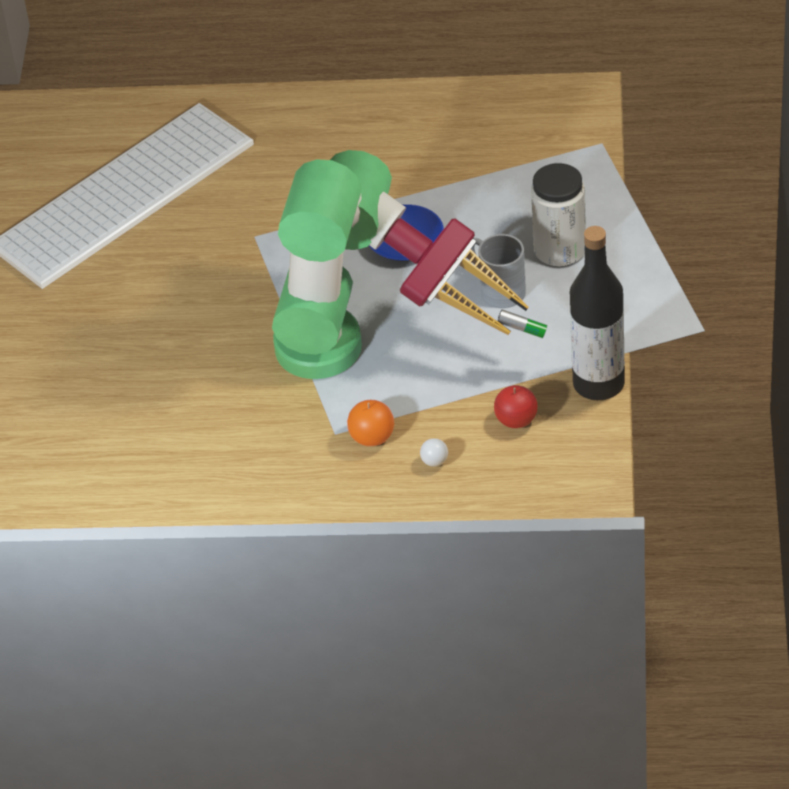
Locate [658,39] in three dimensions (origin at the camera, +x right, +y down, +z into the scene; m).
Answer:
(0.544, -0.732, 5.970)

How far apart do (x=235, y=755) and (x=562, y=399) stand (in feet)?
2.288

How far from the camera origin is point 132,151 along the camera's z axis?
458.5 cm

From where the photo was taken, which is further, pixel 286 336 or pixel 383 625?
pixel 286 336

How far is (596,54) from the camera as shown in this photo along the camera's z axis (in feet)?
19.527

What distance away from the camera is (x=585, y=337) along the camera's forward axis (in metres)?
4.089

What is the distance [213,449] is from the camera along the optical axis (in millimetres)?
4170

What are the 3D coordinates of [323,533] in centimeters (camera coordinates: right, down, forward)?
(-9.3, 18.3, 380.1)

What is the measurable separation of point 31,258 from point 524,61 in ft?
5.868

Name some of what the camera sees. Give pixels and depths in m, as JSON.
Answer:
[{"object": "ball", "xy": [434, 452], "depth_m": 4.090}, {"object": "mug", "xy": [504, 266], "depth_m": 4.253}]

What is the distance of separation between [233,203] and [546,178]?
527 mm

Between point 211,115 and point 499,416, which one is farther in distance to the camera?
point 211,115

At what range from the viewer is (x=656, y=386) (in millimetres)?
5320

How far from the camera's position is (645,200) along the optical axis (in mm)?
5651

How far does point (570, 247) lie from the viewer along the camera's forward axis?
14.225ft

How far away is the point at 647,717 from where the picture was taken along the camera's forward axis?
482.1 centimetres

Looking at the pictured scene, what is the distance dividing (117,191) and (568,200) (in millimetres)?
735

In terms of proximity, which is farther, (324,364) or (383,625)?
(324,364)
